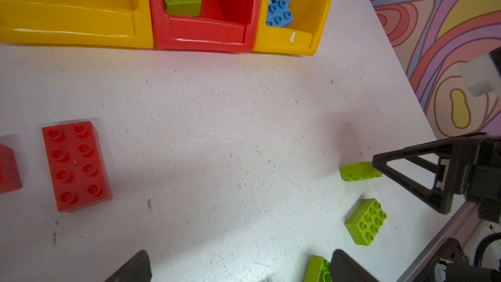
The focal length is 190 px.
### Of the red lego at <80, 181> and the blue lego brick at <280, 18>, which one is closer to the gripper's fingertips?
the red lego

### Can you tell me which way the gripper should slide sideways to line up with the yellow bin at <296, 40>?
right

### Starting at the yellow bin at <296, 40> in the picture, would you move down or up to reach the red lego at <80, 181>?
down

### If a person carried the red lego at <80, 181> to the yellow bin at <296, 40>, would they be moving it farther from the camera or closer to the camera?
farther

